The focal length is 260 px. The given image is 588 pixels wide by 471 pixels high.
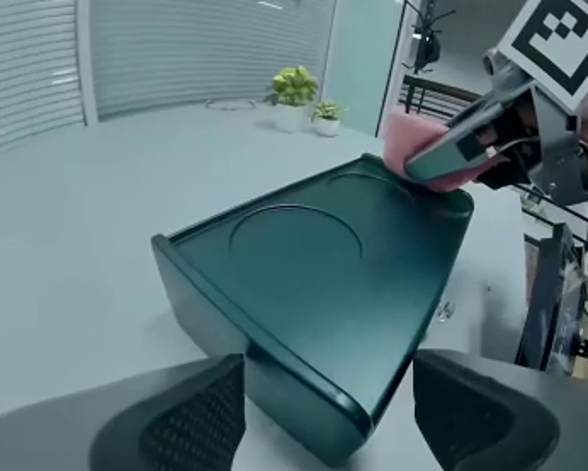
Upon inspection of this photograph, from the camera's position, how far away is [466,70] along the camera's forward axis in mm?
2505

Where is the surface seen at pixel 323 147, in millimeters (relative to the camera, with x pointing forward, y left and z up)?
(527, -61, 189)

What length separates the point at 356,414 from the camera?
2.84 inches

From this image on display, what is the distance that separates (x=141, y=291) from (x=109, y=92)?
74.6 centimetres

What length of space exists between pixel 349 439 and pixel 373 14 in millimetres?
1947

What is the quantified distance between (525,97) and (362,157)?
0.172 m

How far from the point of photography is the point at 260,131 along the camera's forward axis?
581mm

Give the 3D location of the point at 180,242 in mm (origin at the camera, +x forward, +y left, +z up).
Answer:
(146, 66, -4)

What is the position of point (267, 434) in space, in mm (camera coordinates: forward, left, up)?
(119, 17, -107)

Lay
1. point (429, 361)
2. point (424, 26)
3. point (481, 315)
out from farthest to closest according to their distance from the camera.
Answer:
point (424, 26)
point (481, 315)
point (429, 361)

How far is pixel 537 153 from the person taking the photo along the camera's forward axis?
0.144 m

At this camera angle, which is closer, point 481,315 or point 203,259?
point 203,259

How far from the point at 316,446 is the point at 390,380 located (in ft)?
0.181

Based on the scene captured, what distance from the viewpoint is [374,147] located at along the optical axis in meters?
0.572

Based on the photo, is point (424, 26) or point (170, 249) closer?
point (170, 249)

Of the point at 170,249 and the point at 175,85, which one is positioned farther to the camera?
the point at 175,85

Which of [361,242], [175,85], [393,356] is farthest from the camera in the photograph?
[175,85]

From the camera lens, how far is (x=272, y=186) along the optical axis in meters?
0.358

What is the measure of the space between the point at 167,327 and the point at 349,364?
0.452 ft

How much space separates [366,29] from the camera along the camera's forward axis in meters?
1.302

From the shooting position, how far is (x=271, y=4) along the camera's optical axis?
793 millimetres

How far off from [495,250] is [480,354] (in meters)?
0.178

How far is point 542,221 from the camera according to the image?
189.6cm
